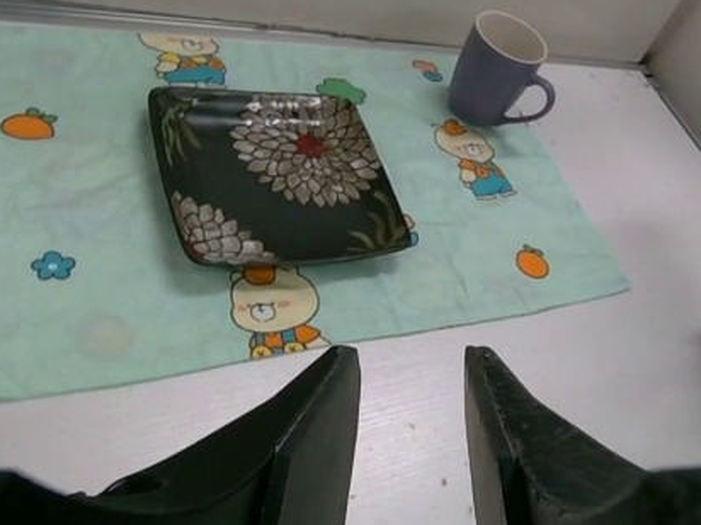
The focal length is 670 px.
**Question:** To push the dark blue mug off the farther of the photo's left and right edges, which side of it do I poke, right or left?
**Answer:** Right

**Question:** Which half of the photo would a careless crop have to discard to lose the part of the placemat at (91, 299), right or left?
**Answer:** Left

**Question:** Suppose someone pokes the dark blue mug so it slides right in the picture; does it go toward the centre or away from the centre of the frame?
**Answer:** Away from the centre

**Question:** Would the test x < width / 2 evaluate to true for the placemat at (91, 299)?
**Answer:** Yes

**Question:** Which of the dark blue mug or the placemat at (91, 299) would be the wrong answer to 'which is smaller in real life?'
**Answer:** The placemat

